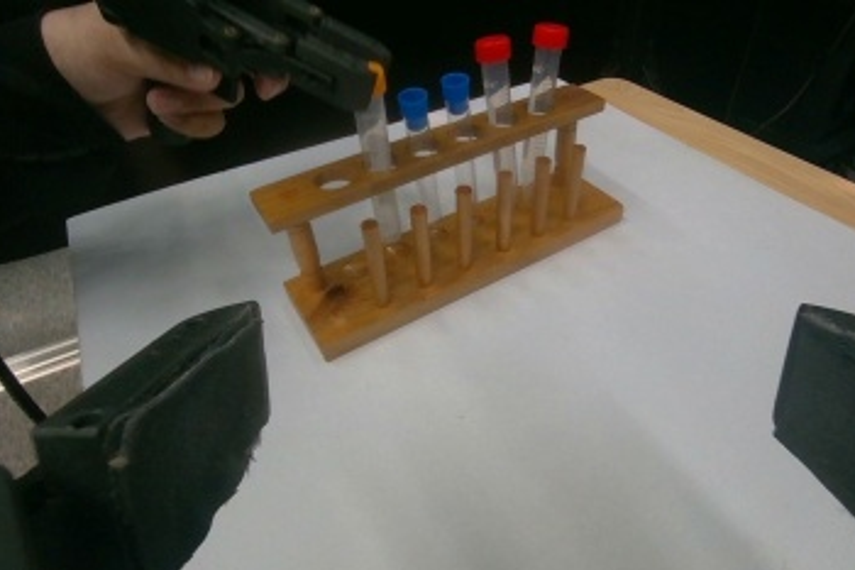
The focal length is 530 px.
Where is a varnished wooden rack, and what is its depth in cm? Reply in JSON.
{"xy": [360, 294], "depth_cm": 33.3}
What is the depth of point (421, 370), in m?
0.307
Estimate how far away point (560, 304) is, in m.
0.341
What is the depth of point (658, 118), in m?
0.565
